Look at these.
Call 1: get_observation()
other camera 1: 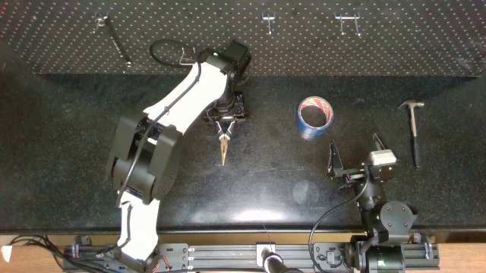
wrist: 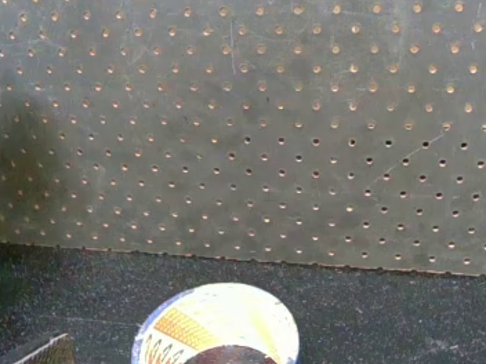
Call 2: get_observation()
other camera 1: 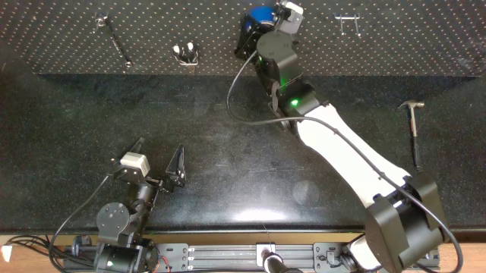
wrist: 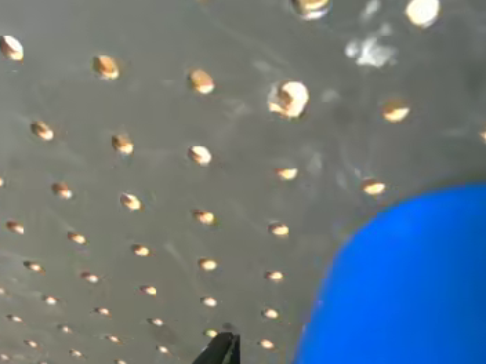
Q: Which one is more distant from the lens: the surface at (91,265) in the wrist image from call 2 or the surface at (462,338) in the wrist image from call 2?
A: the surface at (91,265) in the wrist image from call 2
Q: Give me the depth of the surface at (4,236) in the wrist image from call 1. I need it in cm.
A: approximately 43.2 centimeters
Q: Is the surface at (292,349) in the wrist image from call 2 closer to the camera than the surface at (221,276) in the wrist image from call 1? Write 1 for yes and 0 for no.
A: 1
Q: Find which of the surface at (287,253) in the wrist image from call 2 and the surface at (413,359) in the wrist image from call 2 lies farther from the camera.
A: the surface at (287,253) in the wrist image from call 2
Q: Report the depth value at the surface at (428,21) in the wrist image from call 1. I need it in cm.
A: approximately 27.7 centimeters
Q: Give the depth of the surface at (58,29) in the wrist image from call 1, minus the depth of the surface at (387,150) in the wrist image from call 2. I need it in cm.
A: 26.1 centimeters
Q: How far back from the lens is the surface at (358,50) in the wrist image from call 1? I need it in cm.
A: approximately 29.4 centimeters
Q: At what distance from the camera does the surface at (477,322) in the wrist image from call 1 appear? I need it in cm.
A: approximately 28.5 centimeters
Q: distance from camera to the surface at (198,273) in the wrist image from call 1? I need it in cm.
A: approximately 36.4 centimeters
